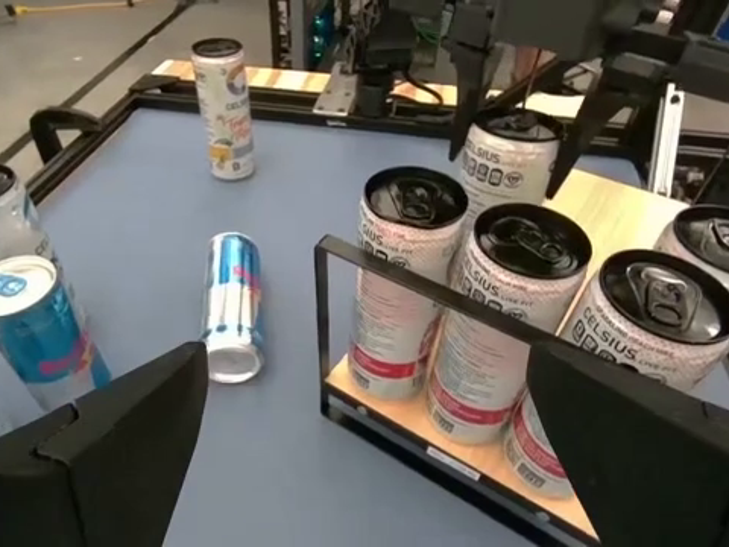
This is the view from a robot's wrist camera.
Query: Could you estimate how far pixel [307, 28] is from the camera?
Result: Depth: 215.8 centimeters.
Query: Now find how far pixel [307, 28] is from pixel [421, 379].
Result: That's roughly 218.6 centimeters.
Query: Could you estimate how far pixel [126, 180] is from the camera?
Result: Around 60.2 centimeters.
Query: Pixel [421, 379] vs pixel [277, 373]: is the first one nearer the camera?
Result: yes
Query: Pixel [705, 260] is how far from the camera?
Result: 24.0 centimeters or so.
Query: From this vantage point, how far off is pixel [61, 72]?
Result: Somewhere near 290.7 centimeters.
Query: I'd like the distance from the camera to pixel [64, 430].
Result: It's about 6.1 centimeters away.
